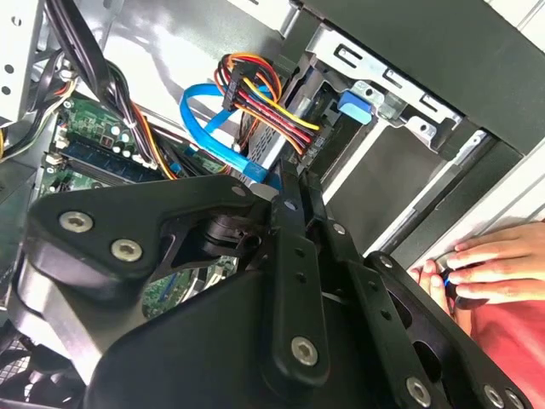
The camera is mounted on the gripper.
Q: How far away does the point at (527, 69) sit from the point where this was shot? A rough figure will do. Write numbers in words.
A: Fourteen centimetres
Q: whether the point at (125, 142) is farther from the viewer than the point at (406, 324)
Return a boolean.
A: True
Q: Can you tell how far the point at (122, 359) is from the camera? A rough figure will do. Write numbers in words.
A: Six centimetres
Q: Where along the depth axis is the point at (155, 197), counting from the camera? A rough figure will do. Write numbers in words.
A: Nine centimetres
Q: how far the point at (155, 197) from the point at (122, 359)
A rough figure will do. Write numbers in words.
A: Five centimetres
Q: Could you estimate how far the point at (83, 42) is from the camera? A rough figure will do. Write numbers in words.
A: Seventeen centimetres
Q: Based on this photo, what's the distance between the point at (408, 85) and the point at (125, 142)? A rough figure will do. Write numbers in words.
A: Twenty-six centimetres
